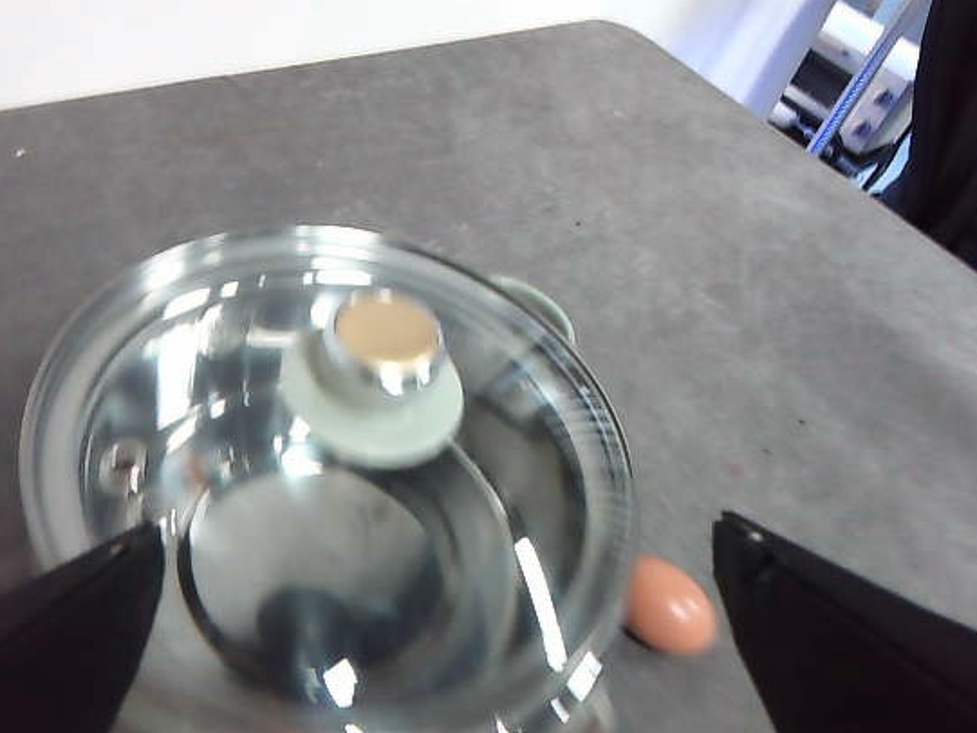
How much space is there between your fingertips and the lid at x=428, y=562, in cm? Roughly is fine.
Around 31 centimeters
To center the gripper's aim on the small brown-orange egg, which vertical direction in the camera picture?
Down
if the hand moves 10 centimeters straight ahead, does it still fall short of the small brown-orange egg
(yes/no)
Yes
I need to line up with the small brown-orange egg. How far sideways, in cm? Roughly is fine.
Right: 12 centimeters
